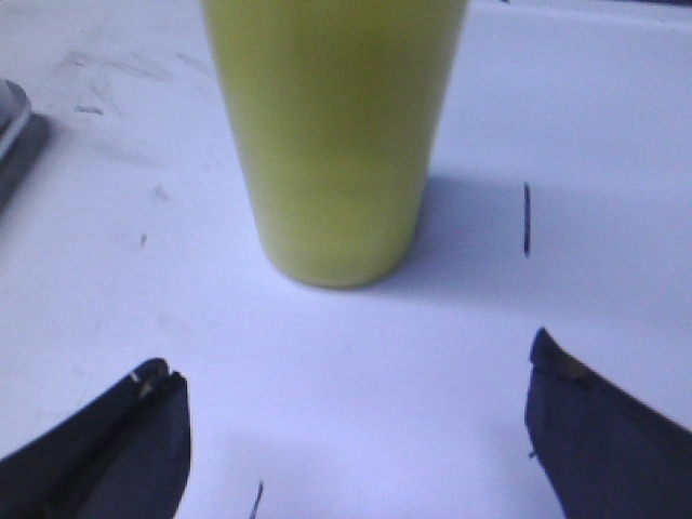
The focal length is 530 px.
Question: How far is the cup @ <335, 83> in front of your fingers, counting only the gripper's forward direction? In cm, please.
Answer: 2.7 cm along the approach axis.

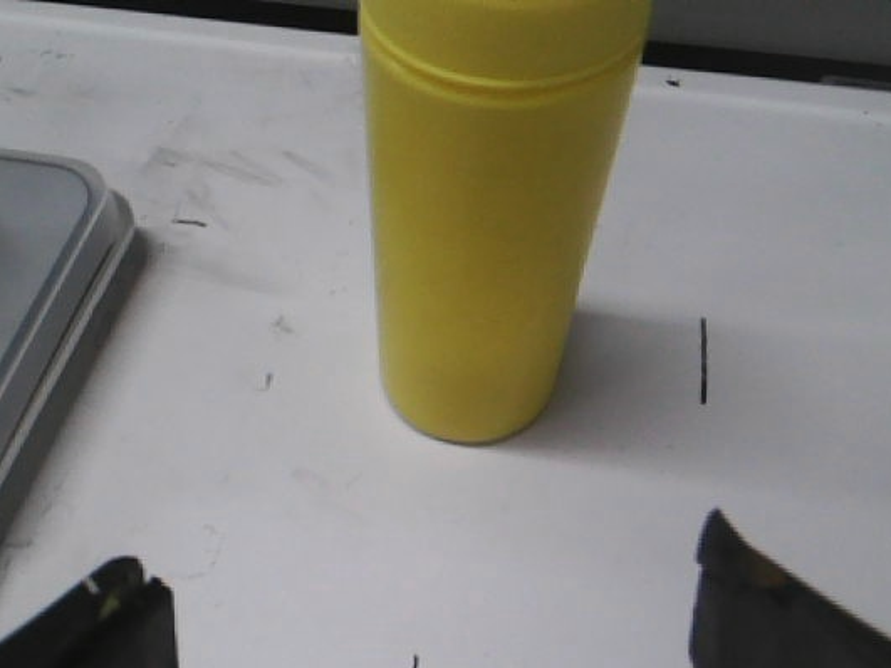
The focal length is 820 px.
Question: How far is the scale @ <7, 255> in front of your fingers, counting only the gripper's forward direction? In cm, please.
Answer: 18.0 cm along the approach axis.

